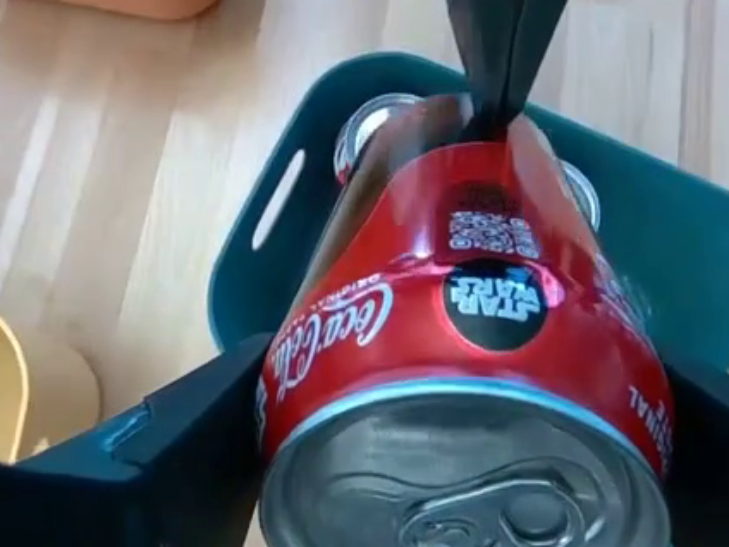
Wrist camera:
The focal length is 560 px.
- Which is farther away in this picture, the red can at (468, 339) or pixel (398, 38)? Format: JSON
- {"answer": "pixel (398, 38)"}
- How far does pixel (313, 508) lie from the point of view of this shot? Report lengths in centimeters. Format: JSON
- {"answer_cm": 8.1}
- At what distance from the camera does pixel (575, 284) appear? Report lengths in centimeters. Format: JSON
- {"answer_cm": 7.6}
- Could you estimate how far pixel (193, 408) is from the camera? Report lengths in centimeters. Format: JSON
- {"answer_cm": 7.6}
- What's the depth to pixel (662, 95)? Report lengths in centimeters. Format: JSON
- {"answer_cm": 42.4}
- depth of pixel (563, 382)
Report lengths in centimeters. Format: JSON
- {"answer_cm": 6.7}
